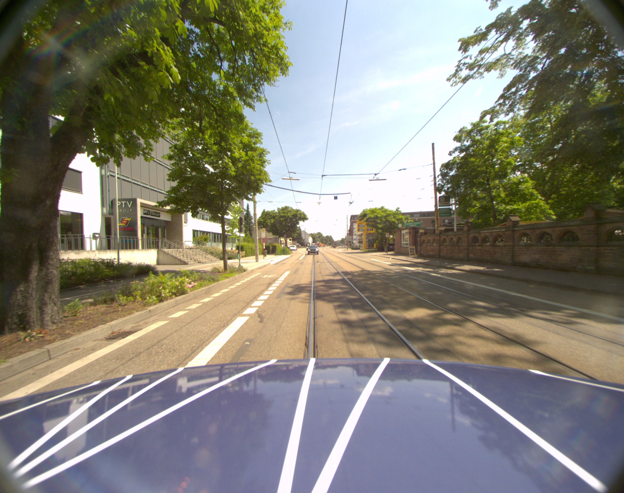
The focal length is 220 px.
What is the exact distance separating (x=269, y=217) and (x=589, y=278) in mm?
39571

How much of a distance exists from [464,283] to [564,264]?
16.3 ft

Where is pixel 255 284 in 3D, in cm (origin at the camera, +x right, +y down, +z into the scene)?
(-262, 161, 993)

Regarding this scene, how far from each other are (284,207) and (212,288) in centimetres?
3573

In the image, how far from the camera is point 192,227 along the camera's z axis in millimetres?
30649

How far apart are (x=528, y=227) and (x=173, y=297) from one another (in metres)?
16.3

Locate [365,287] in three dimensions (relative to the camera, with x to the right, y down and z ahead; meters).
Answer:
(1.99, 1.45, 8.31)

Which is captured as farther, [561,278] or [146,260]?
[146,260]

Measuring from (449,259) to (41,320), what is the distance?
21.0 metres

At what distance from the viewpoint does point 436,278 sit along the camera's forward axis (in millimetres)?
10259

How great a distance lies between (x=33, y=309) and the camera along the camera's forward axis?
3712 mm

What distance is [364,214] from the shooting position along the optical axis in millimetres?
43924

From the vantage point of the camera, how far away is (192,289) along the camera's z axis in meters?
7.64

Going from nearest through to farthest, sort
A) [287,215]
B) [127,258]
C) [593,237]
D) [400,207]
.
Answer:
[593,237] → [127,258] → [287,215] → [400,207]

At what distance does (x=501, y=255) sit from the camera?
1283 cm

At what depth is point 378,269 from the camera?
14045 millimetres

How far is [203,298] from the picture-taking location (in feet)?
25.6

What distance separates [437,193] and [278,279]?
18069 millimetres

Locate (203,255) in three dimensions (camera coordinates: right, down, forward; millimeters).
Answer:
(-11450, 695, 22857)

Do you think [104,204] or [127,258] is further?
[104,204]

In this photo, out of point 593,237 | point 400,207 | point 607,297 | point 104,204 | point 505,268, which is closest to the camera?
point 607,297

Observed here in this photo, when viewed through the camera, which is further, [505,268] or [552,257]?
[505,268]

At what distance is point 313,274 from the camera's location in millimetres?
12356
